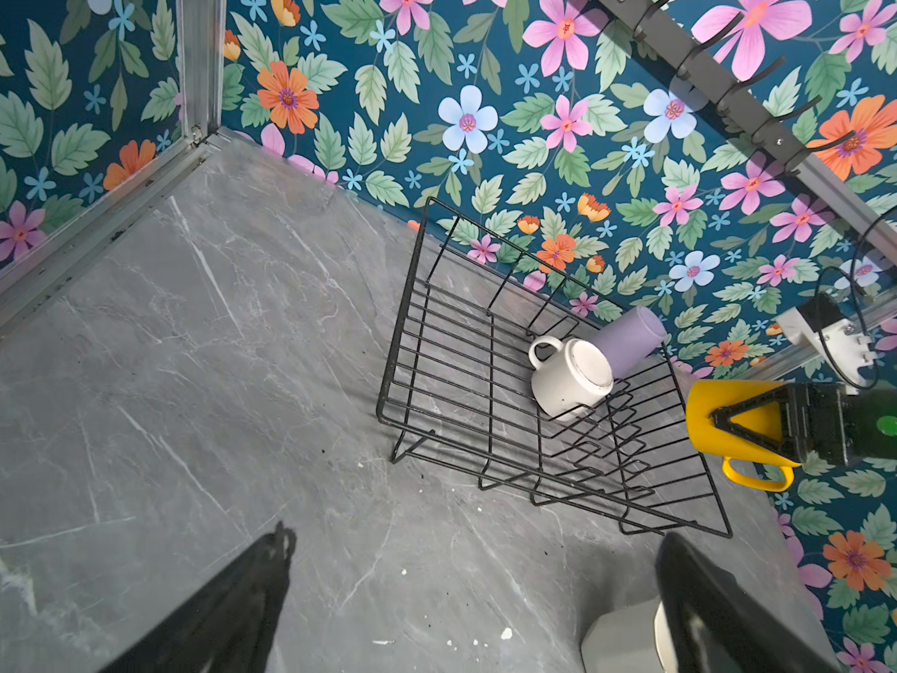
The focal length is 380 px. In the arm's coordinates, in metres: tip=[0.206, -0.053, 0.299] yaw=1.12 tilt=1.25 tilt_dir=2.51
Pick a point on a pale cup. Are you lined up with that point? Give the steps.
Pale cup: pixel (620, 641)
Spot straight below the gripper: (280, 660)
Error right in the image ≈ 0.283 m
Error up in the image ≈ 0.016 m
Image right, in the arm's axes = (cos(yaw), sin(yaw)) = (cos(1.12), sin(1.12)) = (0.436, 0.900)
Image up, in the arm's axes = (-sin(yaw), cos(yaw)) = (-0.900, 0.436)
Move = error right * image right + error up * image up = 0.283 * (0.436, 0.900) + 0.016 * (-0.900, 0.436) = (0.109, 0.262) m
New position = tip + move = (0.206, -0.053) + (0.109, 0.262) = (0.315, 0.209) m
Distance to move = sqrt(0.109^2 + 0.262^2) = 0.284 m
Lined up (within 0.02 m)? 0.284 >= 0.02, so no
